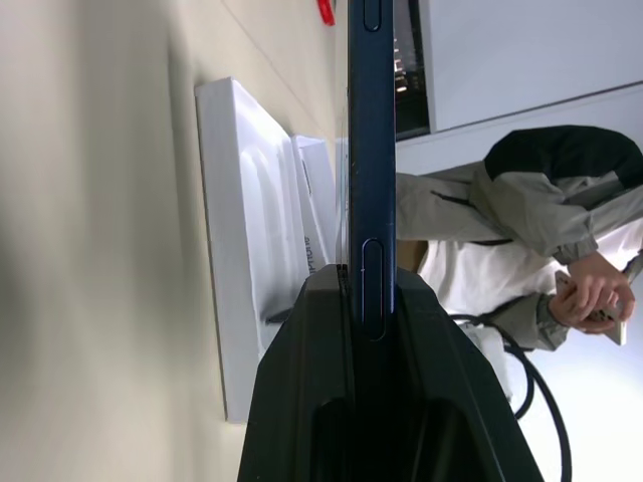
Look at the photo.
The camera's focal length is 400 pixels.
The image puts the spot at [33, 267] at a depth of 10.6 centimetres.
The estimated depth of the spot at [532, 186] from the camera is 79.3 centimetres.
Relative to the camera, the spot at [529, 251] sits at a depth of 87.3 centimetres.
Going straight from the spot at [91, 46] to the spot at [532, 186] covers 82.7 centimetres.
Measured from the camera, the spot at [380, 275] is 7.0 centimetres away.
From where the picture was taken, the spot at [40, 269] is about 10.8 centimetres away.
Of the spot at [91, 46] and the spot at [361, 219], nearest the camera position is the spot at [361, 219].
